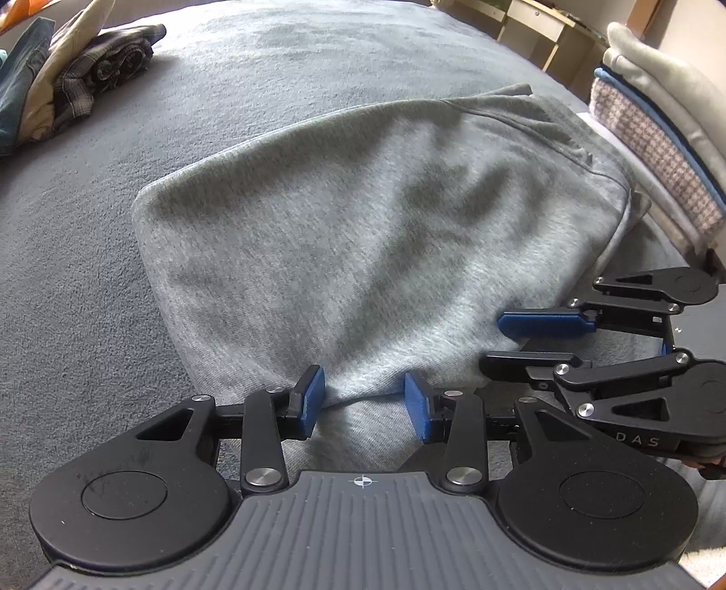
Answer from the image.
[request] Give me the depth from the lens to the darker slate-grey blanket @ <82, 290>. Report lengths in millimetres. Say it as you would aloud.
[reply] One hundred sixty-two millimetres.
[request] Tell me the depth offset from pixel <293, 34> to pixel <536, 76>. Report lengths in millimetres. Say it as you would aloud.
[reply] One hundred fifty-four millimetres.
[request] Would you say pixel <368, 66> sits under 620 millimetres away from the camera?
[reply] Yes.
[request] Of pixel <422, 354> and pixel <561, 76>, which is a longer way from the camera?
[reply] Pixel <561, 76>.
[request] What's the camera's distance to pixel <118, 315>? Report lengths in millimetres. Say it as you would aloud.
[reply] One hundred sixty-one millimetres.
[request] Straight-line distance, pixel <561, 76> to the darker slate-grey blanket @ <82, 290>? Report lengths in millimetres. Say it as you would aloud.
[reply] One thousand five hundred ninety-seven millimetres.
